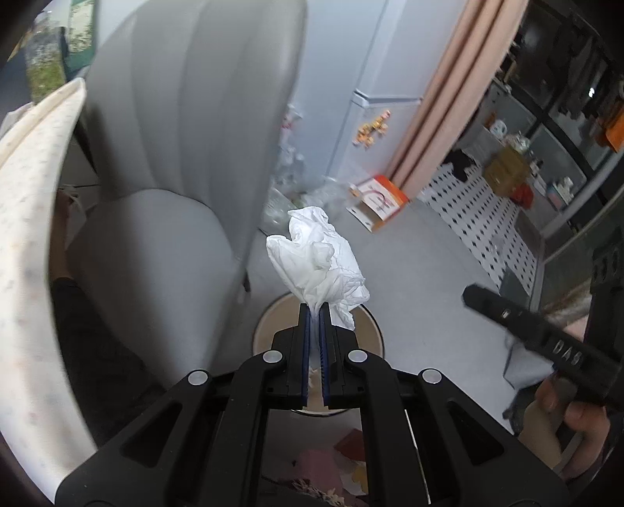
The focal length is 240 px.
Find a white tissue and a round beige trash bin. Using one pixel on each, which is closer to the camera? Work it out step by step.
White tissue: at (317, 265), depth ~ 12.5 cm
Round beige trash bin: at (280, 316), depth ~ 45.6 cm
Depths: 12.5 < 45.6
Closer to the camera: white tissue
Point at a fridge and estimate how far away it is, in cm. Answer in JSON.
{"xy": [371, 57], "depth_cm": 52.8}
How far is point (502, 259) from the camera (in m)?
1.287
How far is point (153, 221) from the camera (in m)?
0.424
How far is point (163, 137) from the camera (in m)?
0.378
